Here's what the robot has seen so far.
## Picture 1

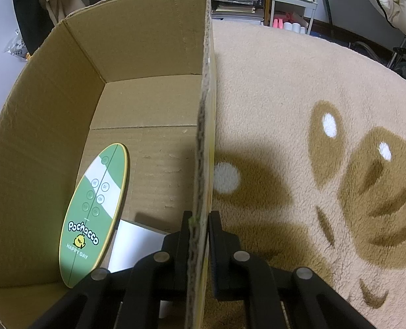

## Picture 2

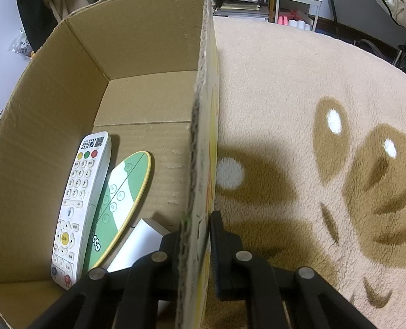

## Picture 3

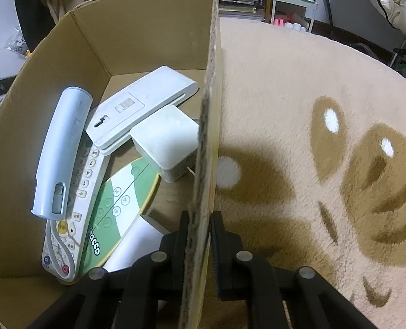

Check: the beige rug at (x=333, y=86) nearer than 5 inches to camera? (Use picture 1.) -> no
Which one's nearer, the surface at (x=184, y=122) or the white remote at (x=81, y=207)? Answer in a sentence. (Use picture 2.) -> Of the surface at (x=184, y=122) and the white remote at (x=81, y=207), the lower depth value goes to the white remote at (x=81, y=207).
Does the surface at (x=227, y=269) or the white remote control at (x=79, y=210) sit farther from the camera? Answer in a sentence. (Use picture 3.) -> Depth comparison of the surface at (x=227, y=269) and the white remote control at (x=79, y=210): the farther is the white remote control at (x=79, y=210).
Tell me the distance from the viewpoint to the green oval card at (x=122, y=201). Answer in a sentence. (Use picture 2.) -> The camera sees the green oval card at (x=122, y=201) at a depth of 6.4 inches.
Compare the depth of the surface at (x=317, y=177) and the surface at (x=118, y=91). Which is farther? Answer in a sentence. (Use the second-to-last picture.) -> Of the surface at (x=317, y=177) and the surface at (x=118, y=91), the more distant from the viewpoint is the surface at (x=118, y=91).
